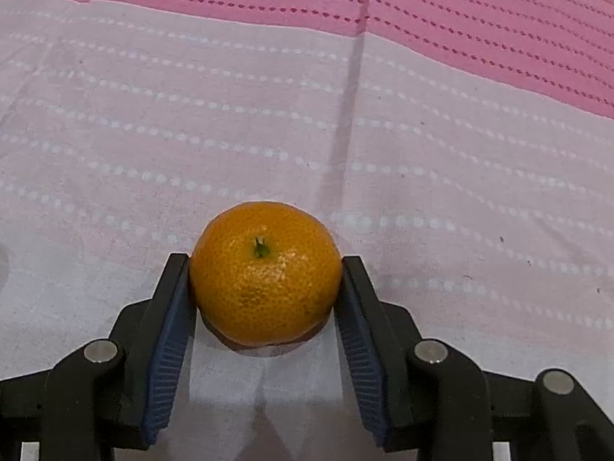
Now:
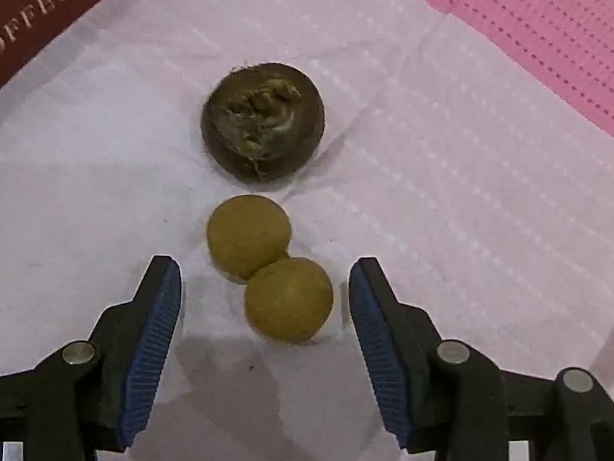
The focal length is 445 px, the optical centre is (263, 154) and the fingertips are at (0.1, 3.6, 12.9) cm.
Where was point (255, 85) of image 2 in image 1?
out of view
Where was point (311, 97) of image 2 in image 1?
out of view
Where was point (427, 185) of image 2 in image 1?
[65, 140]
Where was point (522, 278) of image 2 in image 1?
[181, 180]
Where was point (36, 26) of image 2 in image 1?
out of view
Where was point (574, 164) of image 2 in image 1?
[238, 63]
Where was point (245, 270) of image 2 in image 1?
out of view
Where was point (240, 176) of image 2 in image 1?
out of view
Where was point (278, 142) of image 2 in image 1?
out of view
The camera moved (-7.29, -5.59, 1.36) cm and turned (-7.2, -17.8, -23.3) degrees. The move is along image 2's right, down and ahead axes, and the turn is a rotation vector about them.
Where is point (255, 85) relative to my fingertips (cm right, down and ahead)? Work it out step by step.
In image 1: out of view, so can't triangulate
Depth by eye ≈ 14.7 cm
Right of the camera = (x − centre x) × depth / focal length = (255 − 263) × 14.7 / 445 = -0.3 cm
Down from the camera = (y − centre y) × depth / focal length = (85 − 154) × 14.7 / 445 = -2.3 cm
Offset = (right, down, depth) − fingertips = (-0.3, -2.3, 14.7) − (0.1, 3.6, 12.9) = (-0.4, -5.9, 1.8) cm
Between the fingers? no
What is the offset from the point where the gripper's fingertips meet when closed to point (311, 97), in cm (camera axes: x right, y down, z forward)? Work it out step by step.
In image 1: out of view, so can't triangulate
Depth by eye ≈ 14.6 cm
Right of the camera = (x − centre x) × depth / focal length = (311 − 263) × 14.6 / 445 = 1.6 cm
Down from the camera = (y − centre y) × depth / focal length = (97 − 154) × 14.6 / 445 = -1.9 cm
Offset = (right, down, depth) − fingertips = (1.6, -1.9, 14.6) − (0.1, 3.6, 12.9) = (1.5, -5.5, 1.7) cm
Between the fingers? no
